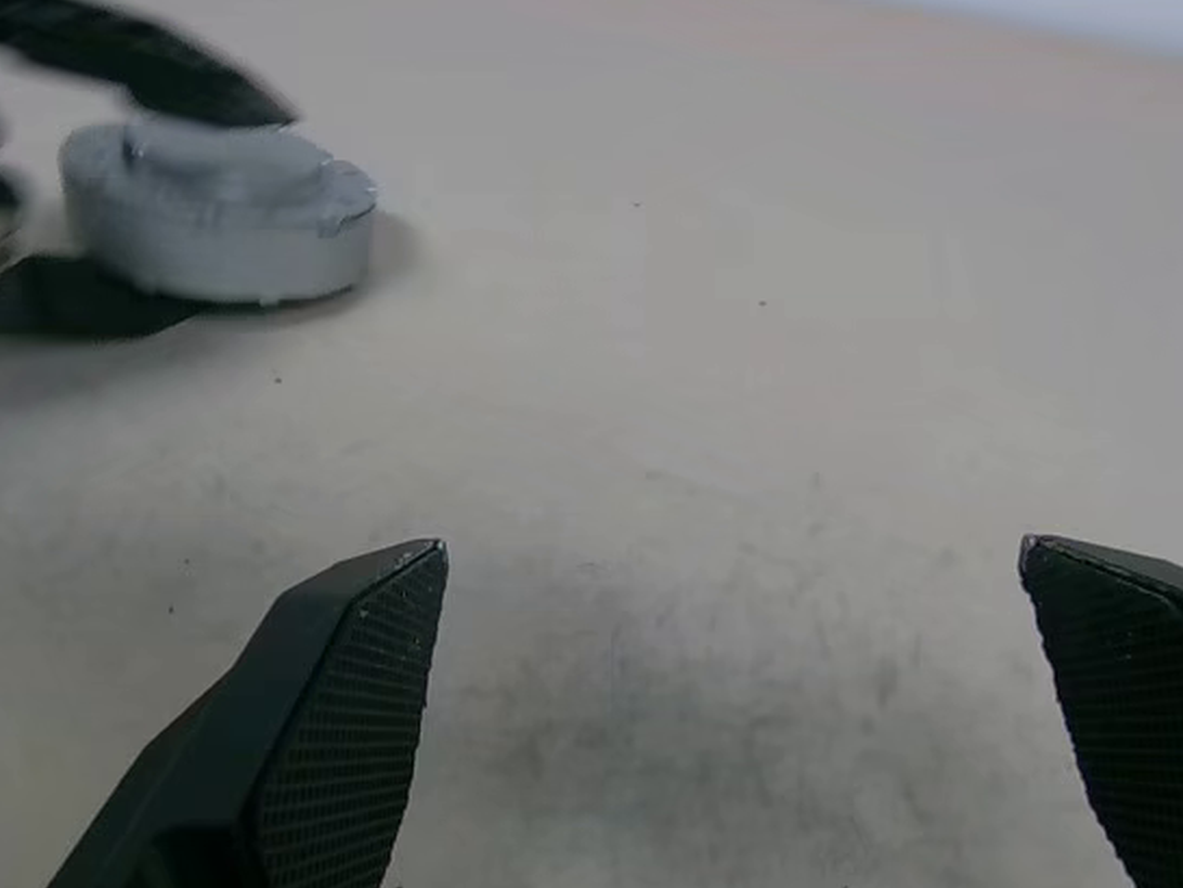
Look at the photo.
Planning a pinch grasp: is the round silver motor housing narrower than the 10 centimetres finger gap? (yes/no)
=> yes
